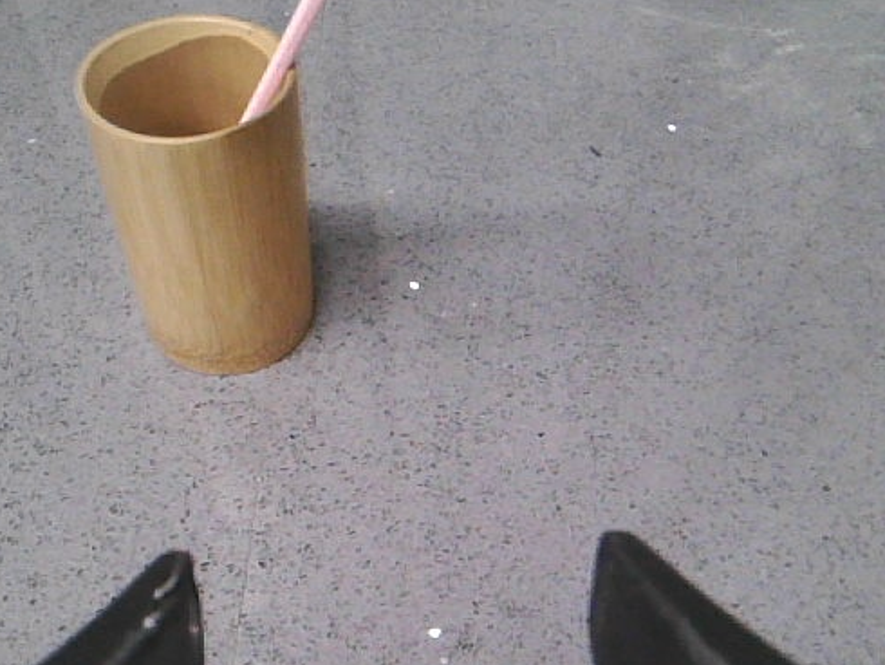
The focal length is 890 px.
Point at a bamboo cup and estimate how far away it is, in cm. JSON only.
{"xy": [204, 188], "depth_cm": 31.6}
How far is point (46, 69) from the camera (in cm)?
55.5
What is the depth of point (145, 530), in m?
0.35
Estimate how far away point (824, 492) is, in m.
0.37
